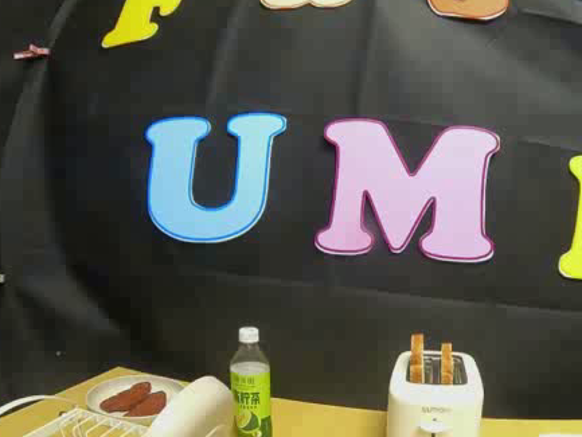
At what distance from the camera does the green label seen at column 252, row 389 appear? 0.59 metres
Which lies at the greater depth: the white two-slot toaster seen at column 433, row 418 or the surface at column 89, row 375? the surface at column 89, row 375
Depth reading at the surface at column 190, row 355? 0.94 metres
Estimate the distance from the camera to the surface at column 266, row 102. 0.95 metres
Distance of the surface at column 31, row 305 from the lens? 1.02 metres
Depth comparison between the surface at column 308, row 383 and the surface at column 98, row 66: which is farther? the surface at column 98, row 66
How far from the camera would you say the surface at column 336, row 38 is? 0.95 metres
